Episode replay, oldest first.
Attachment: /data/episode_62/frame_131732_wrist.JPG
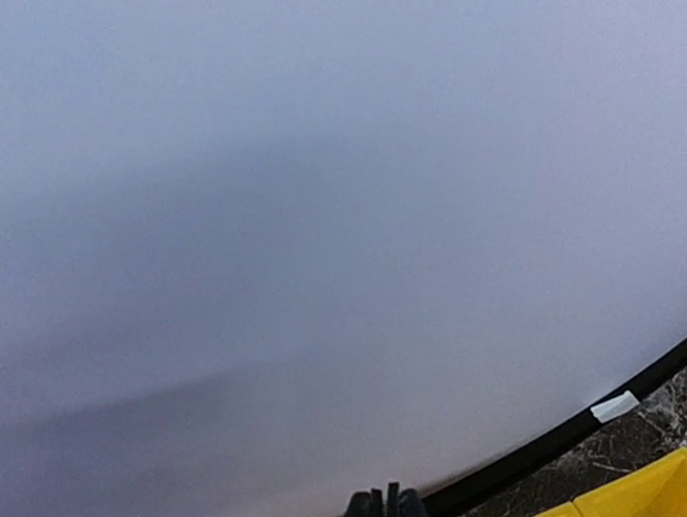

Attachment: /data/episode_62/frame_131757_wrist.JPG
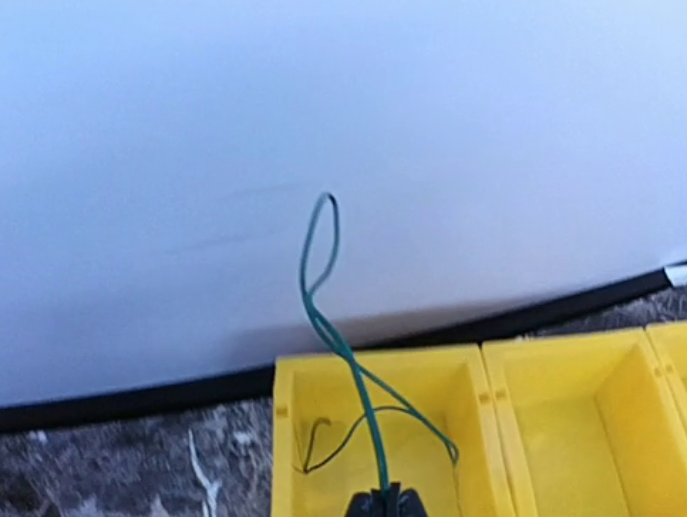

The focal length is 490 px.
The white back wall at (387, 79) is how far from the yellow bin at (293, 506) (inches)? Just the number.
8.5
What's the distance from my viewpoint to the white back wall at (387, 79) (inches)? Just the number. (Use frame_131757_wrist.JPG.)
9.0
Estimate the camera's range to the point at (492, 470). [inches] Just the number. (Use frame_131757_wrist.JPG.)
8.9
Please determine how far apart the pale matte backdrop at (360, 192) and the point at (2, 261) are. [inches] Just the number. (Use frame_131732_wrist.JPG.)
6.1
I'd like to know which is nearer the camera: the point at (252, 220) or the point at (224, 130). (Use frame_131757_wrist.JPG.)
point at (224, 130)
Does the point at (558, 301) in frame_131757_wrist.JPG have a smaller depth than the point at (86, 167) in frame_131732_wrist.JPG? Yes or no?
No
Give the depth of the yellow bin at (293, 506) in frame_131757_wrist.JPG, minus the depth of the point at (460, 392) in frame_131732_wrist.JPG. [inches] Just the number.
-4.2
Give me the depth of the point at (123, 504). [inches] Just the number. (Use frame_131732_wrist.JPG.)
9.6
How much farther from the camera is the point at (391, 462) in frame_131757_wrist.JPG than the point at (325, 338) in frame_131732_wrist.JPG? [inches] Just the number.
2.1
